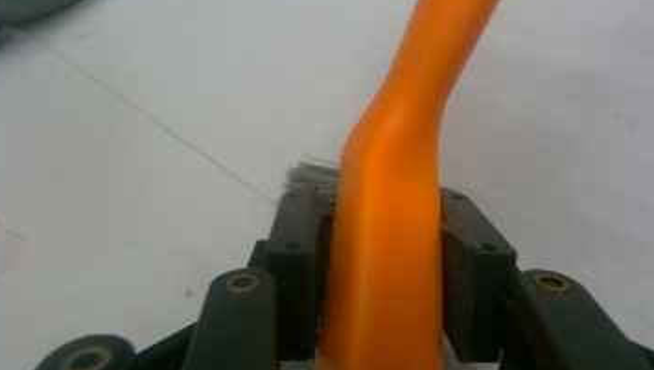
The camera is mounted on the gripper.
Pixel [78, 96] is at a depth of 238 millimetres.
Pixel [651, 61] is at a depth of 137 millimetres.
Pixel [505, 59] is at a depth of 155 millimetres.
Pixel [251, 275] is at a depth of 71 millimetres.
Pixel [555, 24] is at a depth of 155 millimetres.
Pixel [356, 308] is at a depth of 76 millimetres.
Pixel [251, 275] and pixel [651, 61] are 154 millimetres apart.
